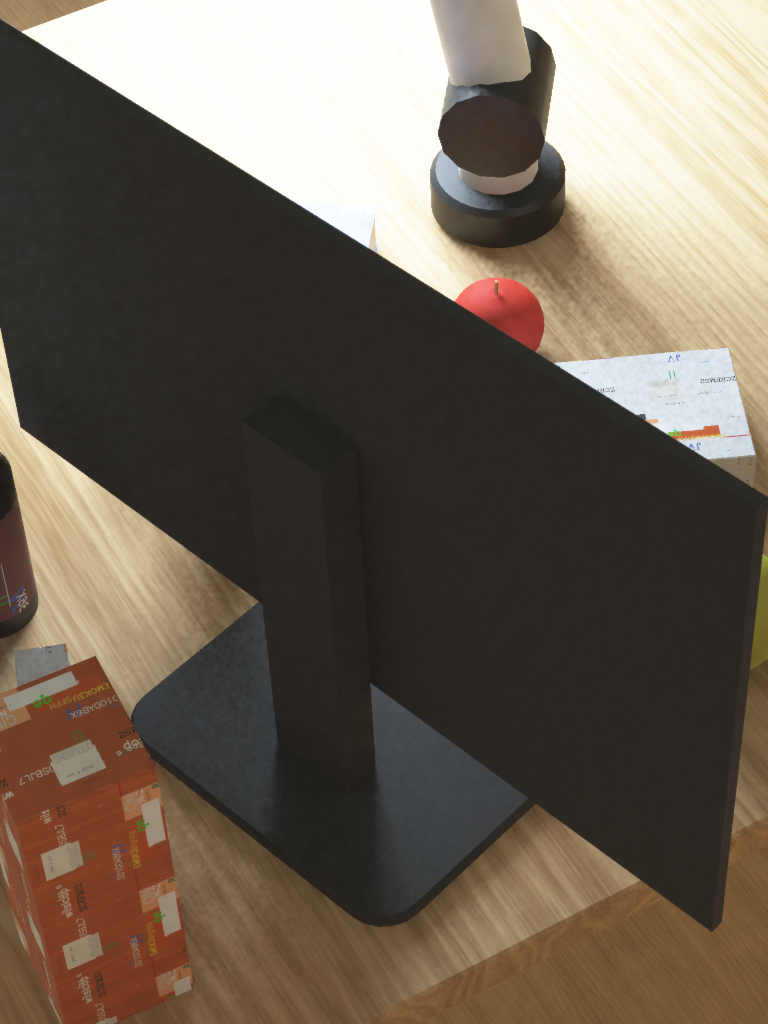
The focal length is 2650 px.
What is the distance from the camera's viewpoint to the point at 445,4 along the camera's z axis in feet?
5.534

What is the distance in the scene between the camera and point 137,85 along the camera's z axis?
1943 millimetres

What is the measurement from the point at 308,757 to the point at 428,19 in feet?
2.276

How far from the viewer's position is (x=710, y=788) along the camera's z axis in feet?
4.159

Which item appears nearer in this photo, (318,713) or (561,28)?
(318,713)

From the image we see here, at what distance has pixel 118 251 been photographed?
1378mm

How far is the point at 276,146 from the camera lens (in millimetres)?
1893

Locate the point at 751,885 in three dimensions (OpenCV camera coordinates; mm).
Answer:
(320, 325, 2303)

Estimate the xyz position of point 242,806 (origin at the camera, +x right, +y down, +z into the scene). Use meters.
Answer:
(-0.080, 0.167, 1.504)

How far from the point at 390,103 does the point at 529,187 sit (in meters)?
0.168

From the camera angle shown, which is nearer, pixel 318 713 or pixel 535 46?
pixel 318 713

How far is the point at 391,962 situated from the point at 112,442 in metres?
0.337

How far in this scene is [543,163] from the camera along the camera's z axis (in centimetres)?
181.8

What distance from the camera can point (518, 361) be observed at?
1.169 metres

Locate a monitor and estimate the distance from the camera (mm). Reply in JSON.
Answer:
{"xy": [374, 523], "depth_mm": 1353}

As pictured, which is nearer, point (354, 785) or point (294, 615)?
point (294, 615)

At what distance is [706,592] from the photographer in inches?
46.06

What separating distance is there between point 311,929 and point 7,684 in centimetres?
25.5
